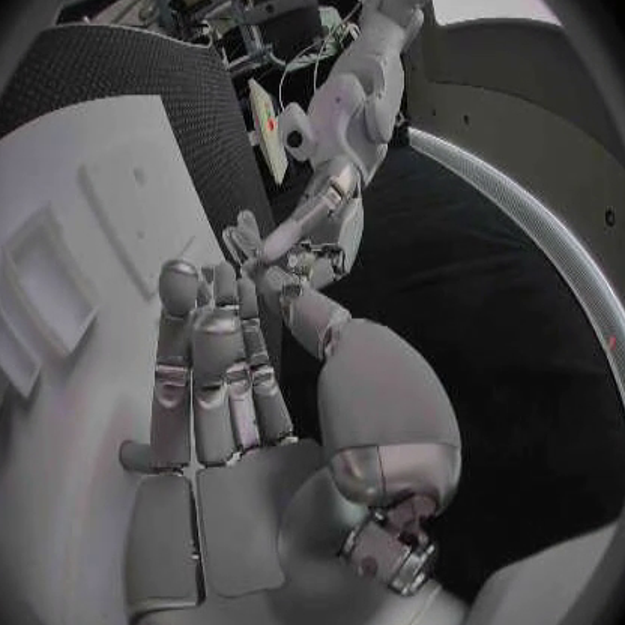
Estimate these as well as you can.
### From pixel (427, 334), how far is pixel (190, 138)?
1. 0.99 meters
2. 1.99 meters
3. 8.06 meters
4. 4.00 meters
1

### How far does the camera sit from pixel (391, 187)?
1. 0.81 meters
2. 1.21 meters
3. 1.80 meters
4. 0.54 meters
3

### Give an estimate of the distance between pixel (386, 166) and pixel (427, 149).
1. 1.31 meters
2. 2.40 meters
3. 0.72 meters
3

### Is the distance from the camera to pixel (427, 149) greater than the distance to pixel (446, 144)?
1. Yes
2. No
1

### Estimate the true distance between pixel (446, 144) and pixel (280, 209).
1. 1.16 meters
2. 2.05 meters
3. 0.65 meters
4. 0.37 meters
2

### Depth estimate for pixel (386, 166), please.
1. 6.64 meters
2. 3.79 meters
3. 2.17 meters
3

### From the camera's point of view, is pixel (280, 209) or pixel (427, 334) farther away?
1. pixel (427, 334)
2. pixel (280, 209)
2

### How far is pixel (190, 138) from where the picture was taken?
1. 0.48 meters
2. 0.23 meters
3. 1.00 meters
4. 0.11 meters
2

